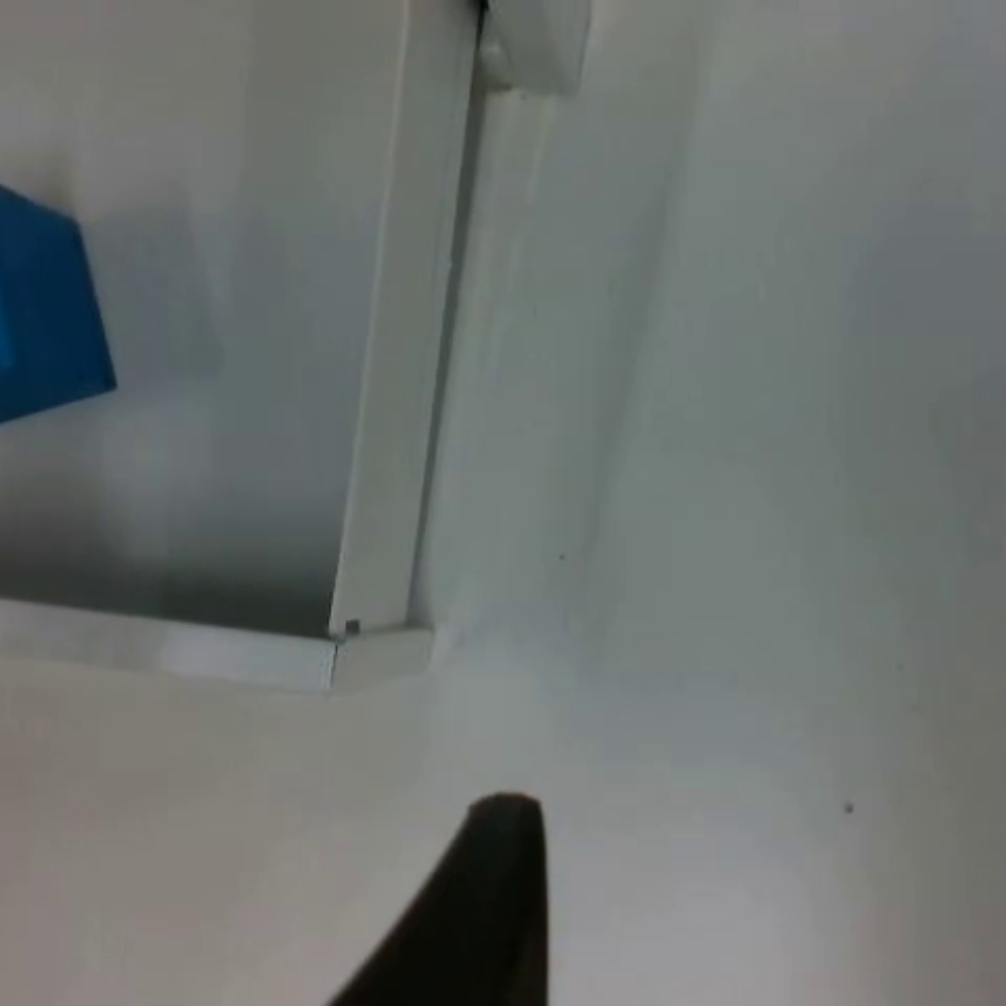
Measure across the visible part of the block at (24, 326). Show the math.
Physical span ≈ 5.9 cm
Opposite edges: (24, 198), (24, 416)
Apparent span = 416 − 198 = 218 px
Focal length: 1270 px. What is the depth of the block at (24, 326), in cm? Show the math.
Distance = focal length × physical span / apparent span = 1270 × 5.9 / 218 = 34.4 cm
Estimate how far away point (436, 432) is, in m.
0.359
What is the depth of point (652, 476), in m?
0.348
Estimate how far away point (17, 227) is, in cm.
33.1
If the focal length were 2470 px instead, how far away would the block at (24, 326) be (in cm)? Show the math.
Distance = focal length × physical span / apparent span = 2470 × 5.9 / 218 = 66.8 cm
